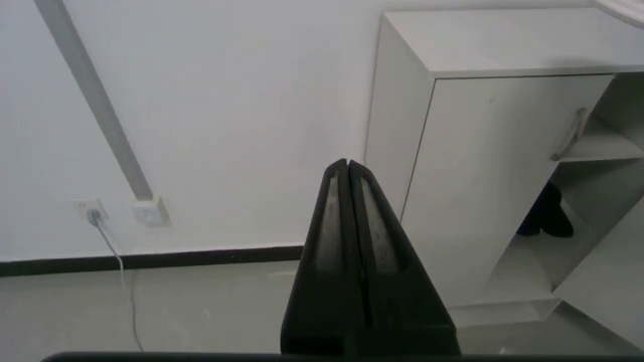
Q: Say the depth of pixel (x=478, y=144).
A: about 49.2cm
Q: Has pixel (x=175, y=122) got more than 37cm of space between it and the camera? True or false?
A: true
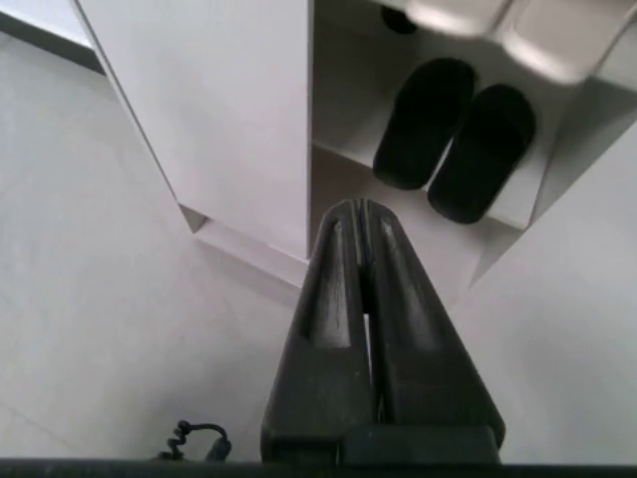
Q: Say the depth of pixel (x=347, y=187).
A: about 83.0cm
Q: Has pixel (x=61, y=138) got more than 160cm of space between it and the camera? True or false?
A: false
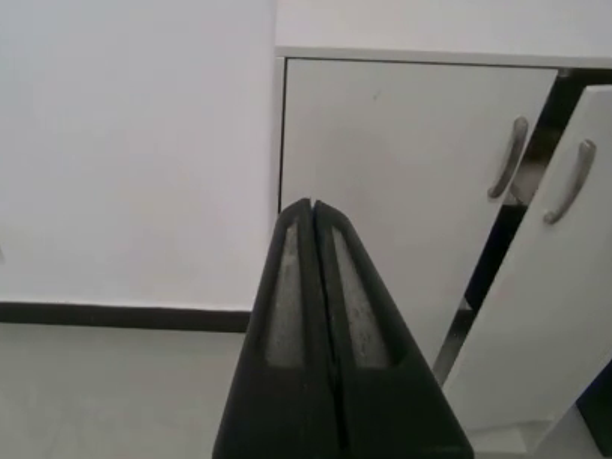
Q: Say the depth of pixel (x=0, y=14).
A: about 69.4cm
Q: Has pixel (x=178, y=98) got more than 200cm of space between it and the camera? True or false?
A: false
